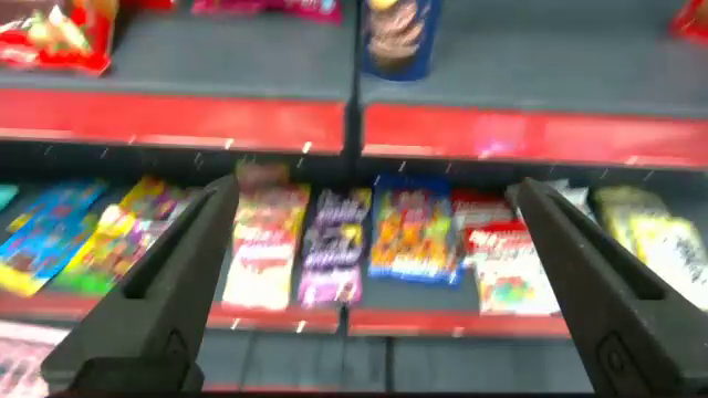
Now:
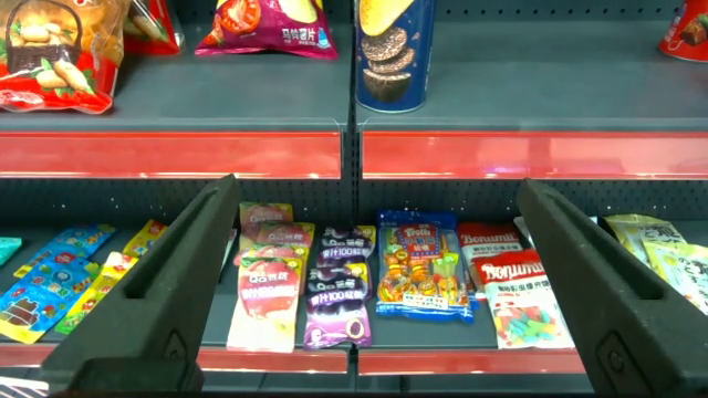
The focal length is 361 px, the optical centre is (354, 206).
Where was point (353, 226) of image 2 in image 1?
[349, 187]
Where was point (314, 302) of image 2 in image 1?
[308, 262]
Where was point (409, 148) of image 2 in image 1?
[409, 123]
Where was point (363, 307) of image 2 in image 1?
[355, 269]
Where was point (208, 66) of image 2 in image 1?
[207, 23]
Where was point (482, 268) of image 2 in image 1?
[472, 234]
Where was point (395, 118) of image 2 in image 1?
[396, 92]
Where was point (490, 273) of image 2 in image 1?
[479, 240]
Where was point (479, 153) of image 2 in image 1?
[477, 131]
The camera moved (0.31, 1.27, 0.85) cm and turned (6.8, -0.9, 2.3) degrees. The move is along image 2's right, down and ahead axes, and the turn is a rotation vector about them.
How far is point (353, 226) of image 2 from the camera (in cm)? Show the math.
Same point in image 1: (349, 187)
Lens distortion: small
Corrected for the turn = (349, 187) rotated by (-6.8, 0.9, -2.3) degrees = (355, 230)
Parallax in y = 230 - 226 = 4 px, too small to triangulate
Depth ~ 75.2 cm
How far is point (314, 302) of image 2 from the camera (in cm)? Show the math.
Same point in image 1: (308, 262)
Lens distortion: small
Corrected for the turn = (308, 262) rotated by (-6.8, 0.9, -2.3) degrees = (316, 309)
Parallax in y = 309 - 302 = 7 px, too small to triangulate
Depth ~ 62.5 cm
